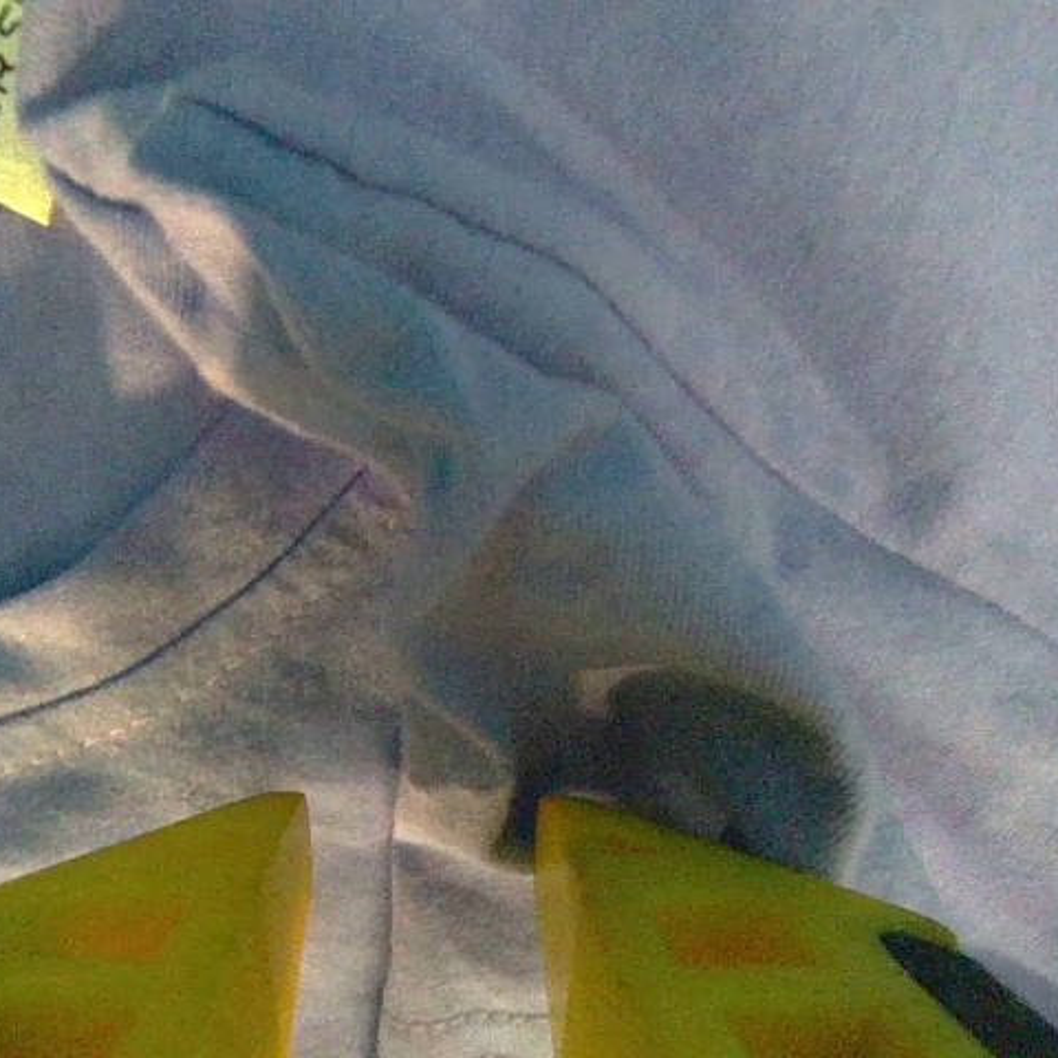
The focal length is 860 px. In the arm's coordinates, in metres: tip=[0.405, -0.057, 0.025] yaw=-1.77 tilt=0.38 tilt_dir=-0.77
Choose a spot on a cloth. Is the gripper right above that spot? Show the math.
Cloth: pixel (490, 406)
Where the gripper would land: (413, 821)
Error right in the image: about 0.006 m
Error up in the image: about 0.047 m
Image right, in the arm's axes = (cos(yaw), sin(yaw)) = (cos(-1.77), sin(-1.77)) = (-0.198, -0.980)
Image up, in the arm's axes = (-sin(yaw), cos(yaw)) = (0.980, -0.198)
Move = error right * image right + error up * image up = 0.006 * (-0.198, -0.980) + 0.047 * (0.980, -0.198) = (0.045, -0.015) m
Target = tip + move = (0.405, -0.057) + (0.045, -0.015) = (0.450, -0.072) m
Distance to move = sqrt(0.045^2 + (-0.015)^2) = 0.047 m
Lined up (within 0.02 m)? 0.047 >= 0.02, so no
